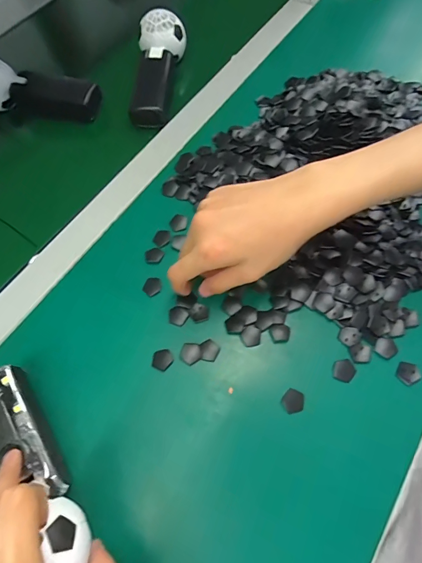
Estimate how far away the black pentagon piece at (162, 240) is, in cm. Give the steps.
Edges: (153, 238), (170, 238)
Real span ≈ 1.8 cm
Span in pixels = 170 - 153 = 17 px
Focal length ≈ 340 px
Distance = focal length * real span / span in pixels = 340 * 1.8 / 17 = 36.0 cm
